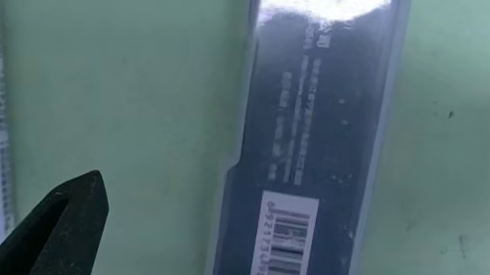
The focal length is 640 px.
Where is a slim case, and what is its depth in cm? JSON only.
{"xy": [312, 121], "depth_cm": 14.3}
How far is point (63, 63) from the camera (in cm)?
15.7
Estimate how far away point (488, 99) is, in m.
0.153
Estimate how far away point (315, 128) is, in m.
0.144
